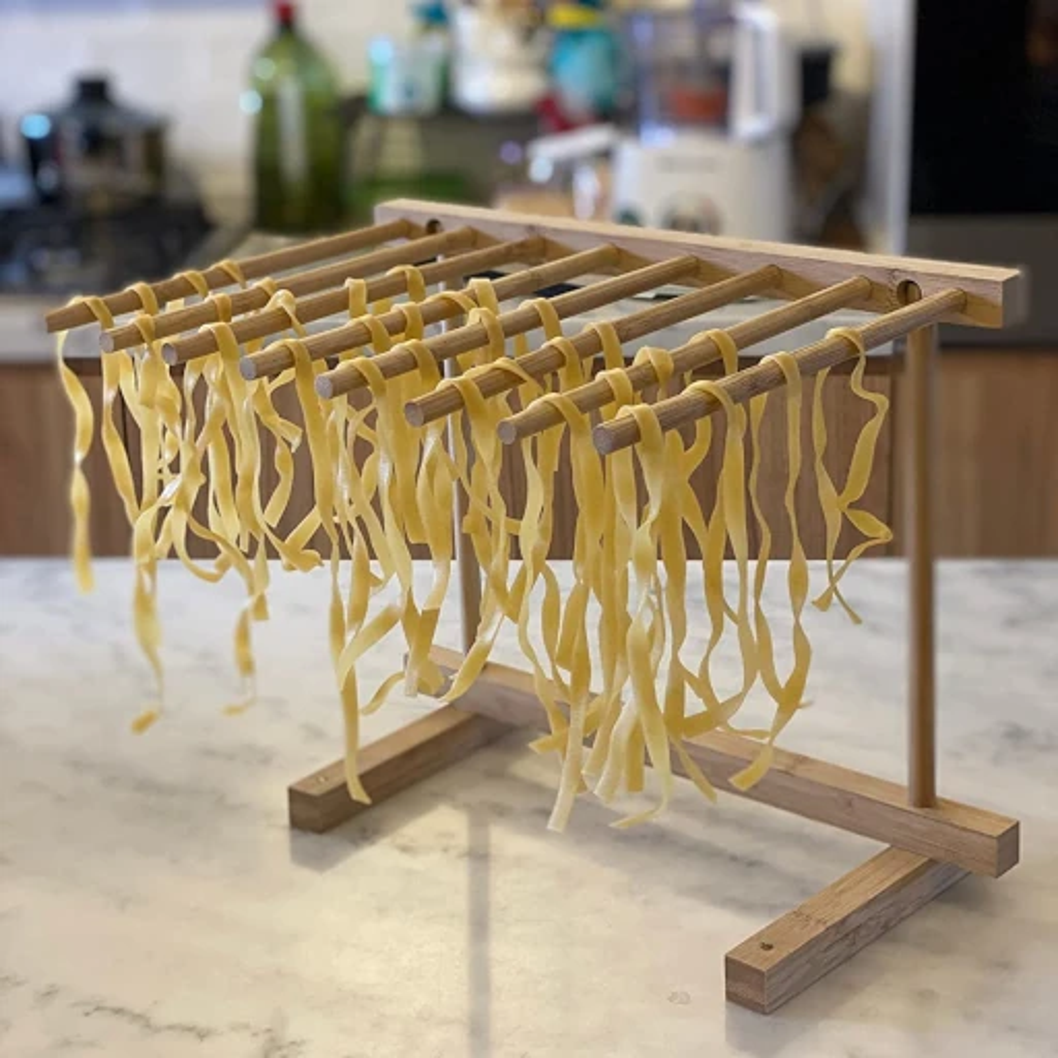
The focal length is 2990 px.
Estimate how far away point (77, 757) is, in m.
1.633
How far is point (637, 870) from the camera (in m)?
1.498
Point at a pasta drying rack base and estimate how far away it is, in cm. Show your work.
Pixel: (722, 755)
Opposite edges: (313, 773), (1001, 873)
Size in pixels = √((1001 − 313)² + (873 − 773)²) = 695 px
Actual size ≈ 34.3 cm
Distance from the camera = focal length × actual size ÷ size in pixels = 2990 × 34.3 ÷ 695 = 147.6 cm
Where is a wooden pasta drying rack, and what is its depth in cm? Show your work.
Pixel: (711, 284)
Opposite edges: (406, 201), (951, 879)
Size in pixels = √((951 − 406)² + (879 − 201)²) = 870 px
Actual size ≈ 42.6 cm
Distance from the camera = focal length × actual size ÷ size in pixels = 2990 × 42.6 ÷ 870 = 146.4 cm
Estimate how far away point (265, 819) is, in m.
1.563
